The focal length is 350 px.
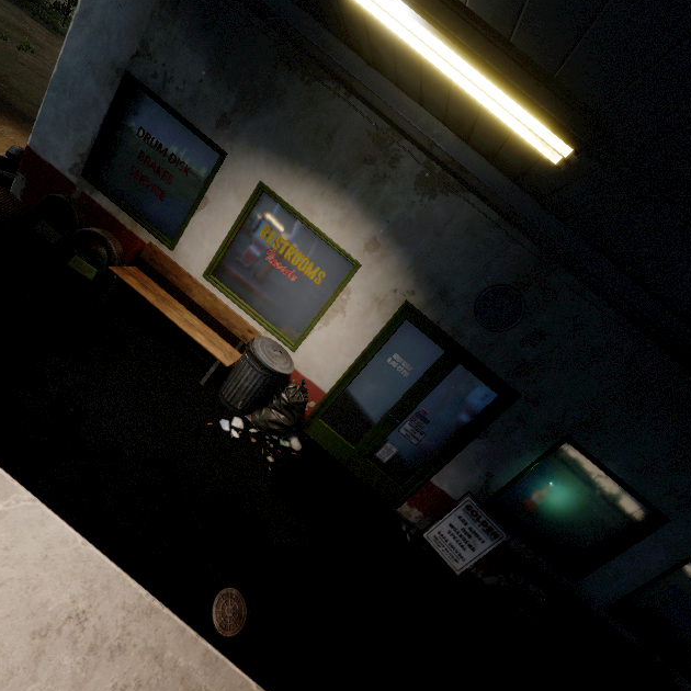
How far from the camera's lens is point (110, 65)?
4.66 metres

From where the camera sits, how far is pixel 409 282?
4.54 metres

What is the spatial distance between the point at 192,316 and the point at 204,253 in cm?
91

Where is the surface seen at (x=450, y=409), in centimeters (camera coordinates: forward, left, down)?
(492, -147, 90)

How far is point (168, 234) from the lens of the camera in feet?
16.8

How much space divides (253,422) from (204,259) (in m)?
2.43

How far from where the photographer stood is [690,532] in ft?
15.0

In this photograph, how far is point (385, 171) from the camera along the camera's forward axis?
4292 mm

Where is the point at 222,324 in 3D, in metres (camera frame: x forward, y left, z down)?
(5.01, 1.77, -0.30)

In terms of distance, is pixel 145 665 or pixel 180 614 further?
pixel 180 614

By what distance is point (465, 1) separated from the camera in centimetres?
203

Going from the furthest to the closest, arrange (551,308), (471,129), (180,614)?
1. (551,308)
2. (471,129)
3. (180,614)

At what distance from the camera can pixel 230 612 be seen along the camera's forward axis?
287 centimetres

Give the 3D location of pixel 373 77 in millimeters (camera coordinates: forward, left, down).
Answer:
(3909, -309, -2989)

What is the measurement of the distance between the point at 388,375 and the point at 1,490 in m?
3.97

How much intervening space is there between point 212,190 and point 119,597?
4.52 m

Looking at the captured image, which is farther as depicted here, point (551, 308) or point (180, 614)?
point (551, 308)

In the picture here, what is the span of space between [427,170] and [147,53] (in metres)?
3.93

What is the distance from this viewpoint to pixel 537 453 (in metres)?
4.72

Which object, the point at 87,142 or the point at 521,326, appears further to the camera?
the point at 87,142

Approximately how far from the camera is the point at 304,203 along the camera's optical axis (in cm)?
457

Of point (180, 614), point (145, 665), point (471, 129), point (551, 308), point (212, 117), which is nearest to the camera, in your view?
point (145, 665)

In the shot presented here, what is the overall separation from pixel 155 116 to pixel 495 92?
460 cm
